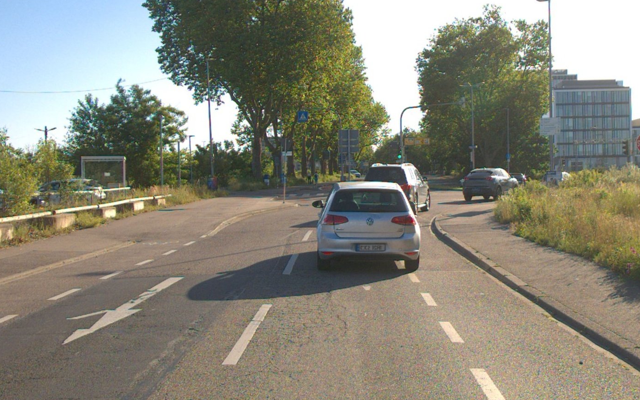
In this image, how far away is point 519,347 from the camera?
6842mm

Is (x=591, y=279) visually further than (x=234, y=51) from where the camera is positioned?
No

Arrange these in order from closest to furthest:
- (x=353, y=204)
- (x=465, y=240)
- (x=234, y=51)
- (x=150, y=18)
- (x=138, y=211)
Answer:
(x=353, y=204), (x=465, y=240), (x=138, y=211), (x=234, y=51), (x=150, y=18)

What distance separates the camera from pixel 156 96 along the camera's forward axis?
4604cm

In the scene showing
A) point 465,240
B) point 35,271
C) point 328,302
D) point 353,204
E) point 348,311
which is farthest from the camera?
point 465,240

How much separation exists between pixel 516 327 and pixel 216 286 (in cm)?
465

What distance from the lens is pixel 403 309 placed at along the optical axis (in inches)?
349

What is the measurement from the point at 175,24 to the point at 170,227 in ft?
174

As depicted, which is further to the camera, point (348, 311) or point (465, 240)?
point (465, 240)

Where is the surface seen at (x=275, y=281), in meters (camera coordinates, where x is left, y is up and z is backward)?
(0.67, -1.16, -11.26)

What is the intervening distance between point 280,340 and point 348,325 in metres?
0.99

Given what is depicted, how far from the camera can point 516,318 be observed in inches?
330

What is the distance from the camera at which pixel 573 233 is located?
16328 millimetres

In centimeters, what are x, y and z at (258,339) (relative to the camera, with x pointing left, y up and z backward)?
(58, -126, -716)

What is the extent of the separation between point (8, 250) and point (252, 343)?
1241 cm

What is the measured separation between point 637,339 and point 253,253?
9590 mm

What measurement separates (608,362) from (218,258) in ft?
31.5

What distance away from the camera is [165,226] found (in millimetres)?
23476

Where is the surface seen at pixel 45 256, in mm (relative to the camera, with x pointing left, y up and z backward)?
(5890, -1149, -16411)

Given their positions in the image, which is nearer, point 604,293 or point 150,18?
point 604,293

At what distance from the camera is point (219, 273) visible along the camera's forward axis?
40.5ft

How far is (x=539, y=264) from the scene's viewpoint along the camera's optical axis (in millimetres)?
12490

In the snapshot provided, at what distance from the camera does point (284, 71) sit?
65.0m
